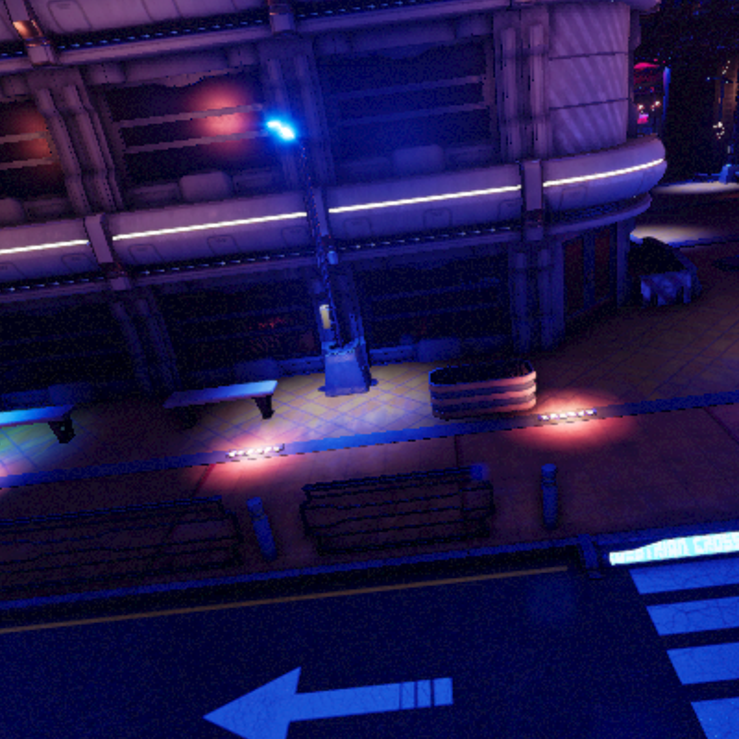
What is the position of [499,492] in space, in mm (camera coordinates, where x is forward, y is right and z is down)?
(9734, 2241, 2099)

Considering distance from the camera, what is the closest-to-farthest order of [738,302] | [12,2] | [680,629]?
[680,629]
[12,2]
[738,302]

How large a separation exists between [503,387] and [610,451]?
2621 millimetres

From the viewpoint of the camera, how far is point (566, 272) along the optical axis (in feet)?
50.1

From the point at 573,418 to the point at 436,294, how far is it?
537 cm

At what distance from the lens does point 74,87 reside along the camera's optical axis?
13.8 m

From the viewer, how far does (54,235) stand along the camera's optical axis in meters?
14.4

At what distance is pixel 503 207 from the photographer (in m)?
13.2

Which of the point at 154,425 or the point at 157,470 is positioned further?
the point at 154,425

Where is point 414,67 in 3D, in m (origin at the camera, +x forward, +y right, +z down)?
(13.51, 1.10, -6.71)

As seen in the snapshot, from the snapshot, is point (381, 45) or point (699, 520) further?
point (381, 45)

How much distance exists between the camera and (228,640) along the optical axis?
811 centimetres

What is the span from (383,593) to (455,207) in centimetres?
862

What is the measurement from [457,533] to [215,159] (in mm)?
10563

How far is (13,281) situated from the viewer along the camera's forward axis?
15289 mm

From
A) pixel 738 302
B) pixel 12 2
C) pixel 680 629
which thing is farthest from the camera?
pixel 738 302

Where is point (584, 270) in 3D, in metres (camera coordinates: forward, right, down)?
(15.75, 5.95, -2.68)

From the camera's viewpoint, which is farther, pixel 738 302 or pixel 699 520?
pixel 738 302

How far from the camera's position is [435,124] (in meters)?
13.9

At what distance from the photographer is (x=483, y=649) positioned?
279 inches

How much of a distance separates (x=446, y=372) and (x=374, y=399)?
2071mm

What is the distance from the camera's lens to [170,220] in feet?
46.1

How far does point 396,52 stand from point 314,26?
185 cm
